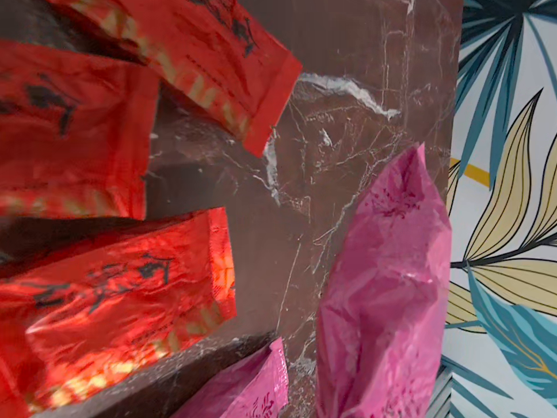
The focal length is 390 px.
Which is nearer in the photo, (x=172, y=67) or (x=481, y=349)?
(x=172, y=67)

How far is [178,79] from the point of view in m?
0.167

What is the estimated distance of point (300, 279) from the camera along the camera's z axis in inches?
10.86

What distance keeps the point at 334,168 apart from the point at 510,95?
28.8 cm

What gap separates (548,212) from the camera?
0.412m

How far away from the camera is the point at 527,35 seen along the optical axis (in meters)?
0.402

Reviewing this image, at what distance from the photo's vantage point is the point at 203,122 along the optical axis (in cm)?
20.7

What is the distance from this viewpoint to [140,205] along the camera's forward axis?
0.536ft

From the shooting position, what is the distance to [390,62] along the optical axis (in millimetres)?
315

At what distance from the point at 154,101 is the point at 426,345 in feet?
0.408

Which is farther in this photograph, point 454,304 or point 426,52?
point 454,304

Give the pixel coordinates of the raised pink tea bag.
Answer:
[386, 301]

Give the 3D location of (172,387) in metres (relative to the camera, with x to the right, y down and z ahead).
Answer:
(-0.055, 0.091, 0.217)

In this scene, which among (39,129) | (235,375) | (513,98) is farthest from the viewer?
(513,98)

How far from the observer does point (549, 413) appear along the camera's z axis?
44.8 centimetres

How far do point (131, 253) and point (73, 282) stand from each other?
2.1cm

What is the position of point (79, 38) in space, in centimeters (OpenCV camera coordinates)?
(-7.4, -6.0, 16.6)

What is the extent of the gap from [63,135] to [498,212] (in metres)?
0.473
